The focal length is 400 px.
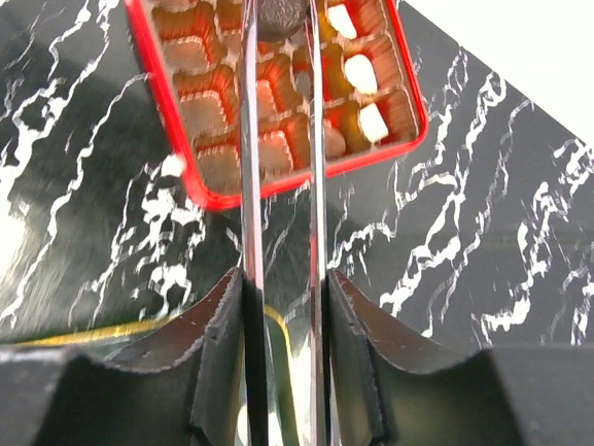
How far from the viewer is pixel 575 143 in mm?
446

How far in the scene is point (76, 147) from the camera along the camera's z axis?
280 mm

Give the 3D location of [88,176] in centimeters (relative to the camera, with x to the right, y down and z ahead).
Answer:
(-14.8, -3.3, 28.2)

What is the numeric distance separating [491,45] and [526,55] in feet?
0.15

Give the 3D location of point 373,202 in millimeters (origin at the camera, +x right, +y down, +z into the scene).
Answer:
(67, -18, 358)

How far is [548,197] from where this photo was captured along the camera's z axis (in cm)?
43.0

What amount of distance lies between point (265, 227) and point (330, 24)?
162 millimetres

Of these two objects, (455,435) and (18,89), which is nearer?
(455,435)

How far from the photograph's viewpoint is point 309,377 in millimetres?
332

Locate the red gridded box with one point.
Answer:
(214,184)

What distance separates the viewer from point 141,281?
0.958ft

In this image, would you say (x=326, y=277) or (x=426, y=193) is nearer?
(x=326, y=277)

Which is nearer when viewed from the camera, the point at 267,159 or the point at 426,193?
the point at 267,159

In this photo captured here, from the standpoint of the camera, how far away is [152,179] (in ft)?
0.97

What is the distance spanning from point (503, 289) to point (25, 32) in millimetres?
461

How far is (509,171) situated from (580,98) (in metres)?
0.13

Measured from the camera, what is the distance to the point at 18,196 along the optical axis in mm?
267

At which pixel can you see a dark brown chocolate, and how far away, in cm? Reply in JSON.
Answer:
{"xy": [280, 10], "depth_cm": 14.2}

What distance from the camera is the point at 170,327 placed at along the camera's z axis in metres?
0.09
